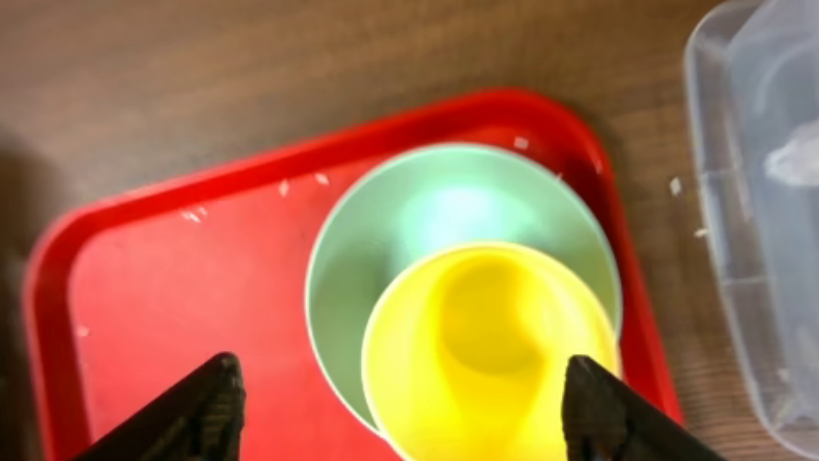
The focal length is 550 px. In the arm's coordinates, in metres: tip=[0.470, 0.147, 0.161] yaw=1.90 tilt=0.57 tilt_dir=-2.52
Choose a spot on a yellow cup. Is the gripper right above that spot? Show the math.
Yellow cup: pixel (487, 314)
Where the gripper would land: (464, 297)
Error right in the picture ≈ 0.010 m
Error up in the picture ≈ -0.008 m
Picture right, in the arm's axes = (cos(yaw), sin(yaw)) = (cos(1.90), sin(1.90)) = (-0.323, 0.946)
Picture up, in the arm's axes = (-sin(yaw), cos(yaw)) = (-0.946, -0.323)
Move = error right × picture right + error up × picture up = 0.010 × (-0.323, 0.946) + (-0.008) × (-0.946, -0.323) = (0.004, 0.012) m
Target = tip + move = (0.470, 0.147) + (0.004, 0.012) = (0.474, 0.159) m
Length of the move = √(0.004² + 0.012²) = 0.013 m
Lined up (within 0.02 m)? 0.013 < 0.02, so yes
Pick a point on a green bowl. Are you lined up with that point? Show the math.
Green bowl: pixel (453, 195)
Where the gripper would land: (464, 297)
Error right in the picture ≈ -0.004 m
Error up in the picture ≈ 0.045 m
Picture right, in the arm's axes = (cos(yaw), sin(yaw)) = (cos(1.90), sin(1.90)) = (-0.323, 0.946)
Picture up, in the arm's axes = (-sin(yaw), cos(yaw)) = (-0.946, -0.323)
Move = error right × picture right + error up × picture up = -0.004 × (-0.323, 0.946) + 0.045 × (-0.946, -0.323) = (-0.041, -0.018) m
Target = tip + move = (0.470, 0.147) + (-0.041, -0.018) = (0.429, 0.129) m
Length of the move = √((-0.041)² + (-0.018)²) = 0.045 m
Lined up (within 0.02 m)? 0.045 ≥ 0.02, so no
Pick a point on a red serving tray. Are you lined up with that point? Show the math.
Red serving tray: pixel (164, 284)
Where the gripper would land: (464, 297)
Error right in the picture ≈ -0.156 m
Error up in the picture ≈ 0.001 m
Picture right, in the arm's axes = (cos(yaw), sin(yaw)) = (cos(1.90), sin(1.90)) = (-0.323, 0.946)
Picture up, in the arm's axes = (-sin(yaw), cos(yaw)) = (-0.946, -0.323)
Move = error right × picture right + error up × picture up = -0.156 × (-0.323, 0.946) + 0.001 × (-0.946, -0.323) = (0.049, -0.148) m
Target = tip + move = (0.470, 0.147) + (0.049, -0.148) = (0.519, -0.001) m
Length of the move = √(0.049² + (-0.148)²) = 0.156 m
Lined up (within 0.02 m)? 0.156 ≥ 0.02, so no
